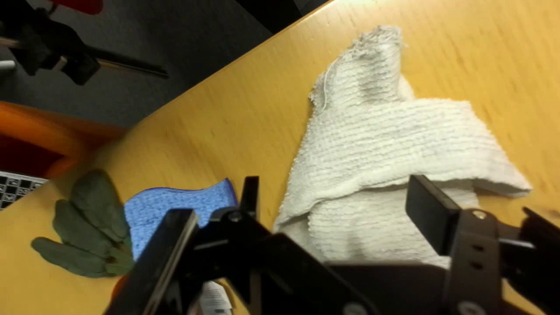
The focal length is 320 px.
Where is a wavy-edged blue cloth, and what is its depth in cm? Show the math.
Pixel: (150, 204)
Endpoints: (129, 230), (228, 180)
Apparent size = √((228 − 129)² + (230 − 180)²) = 111 px
Actual size ≈ 11.3 cm
Distance = focal length × actual size / apparent size = 320 × 11.3 / 111 = 32.6 cm
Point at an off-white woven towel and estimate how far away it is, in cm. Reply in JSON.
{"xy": [383, 136], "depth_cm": 23.5}
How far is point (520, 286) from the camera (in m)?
0.116
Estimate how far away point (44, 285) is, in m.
0.395
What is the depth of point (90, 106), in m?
1.274
